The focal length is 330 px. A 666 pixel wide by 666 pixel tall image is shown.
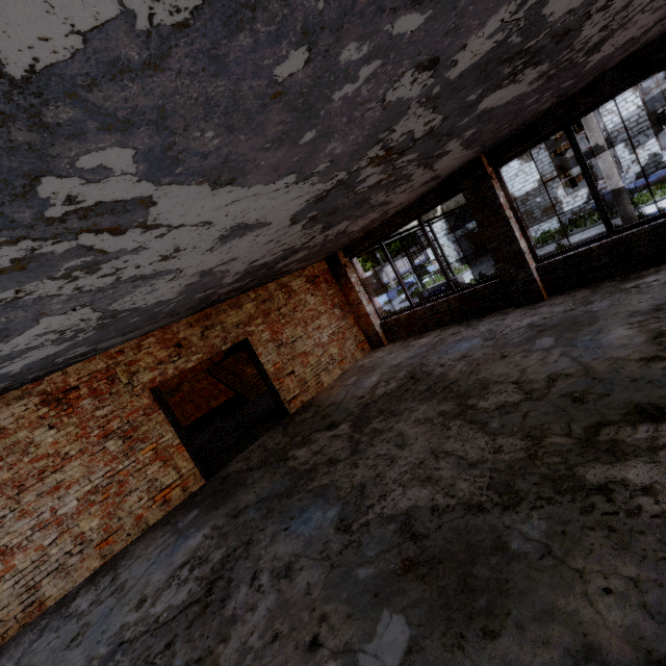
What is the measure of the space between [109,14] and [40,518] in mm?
6939

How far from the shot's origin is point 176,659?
115 inches

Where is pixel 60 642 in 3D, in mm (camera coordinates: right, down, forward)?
(-3288, 3741, 4023)

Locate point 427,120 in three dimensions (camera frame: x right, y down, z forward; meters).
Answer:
(0.90, -2.04, 3.19)

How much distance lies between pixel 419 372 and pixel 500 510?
13.0 ft

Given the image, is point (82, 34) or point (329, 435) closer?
point (82, 34)

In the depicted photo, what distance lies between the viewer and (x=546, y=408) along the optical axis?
11.8 feet

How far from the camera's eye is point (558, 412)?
344 cm

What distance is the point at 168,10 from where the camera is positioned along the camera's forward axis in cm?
106

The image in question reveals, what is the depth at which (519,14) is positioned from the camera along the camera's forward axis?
2.18 meters

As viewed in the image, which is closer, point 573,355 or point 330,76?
point 330,76

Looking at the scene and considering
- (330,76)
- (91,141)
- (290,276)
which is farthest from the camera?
(290,276)

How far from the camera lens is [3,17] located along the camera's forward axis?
87 cm

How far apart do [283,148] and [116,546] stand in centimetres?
687

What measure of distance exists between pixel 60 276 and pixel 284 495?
147 inches

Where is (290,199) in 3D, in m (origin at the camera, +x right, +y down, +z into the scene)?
(-0.43, -1.35, 3.37)

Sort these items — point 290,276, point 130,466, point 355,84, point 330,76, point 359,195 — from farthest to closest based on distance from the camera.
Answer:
point 290,276 > point 130,466 > point 359,195 > point 355,84 > point 330,76

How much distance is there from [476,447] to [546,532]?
4.08 ft

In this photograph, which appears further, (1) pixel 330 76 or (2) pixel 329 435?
(2) pixel 329 435

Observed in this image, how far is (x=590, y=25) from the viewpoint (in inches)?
118

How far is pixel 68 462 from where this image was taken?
18.3ft

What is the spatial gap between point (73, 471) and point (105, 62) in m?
6.58

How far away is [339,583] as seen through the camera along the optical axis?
280 cm
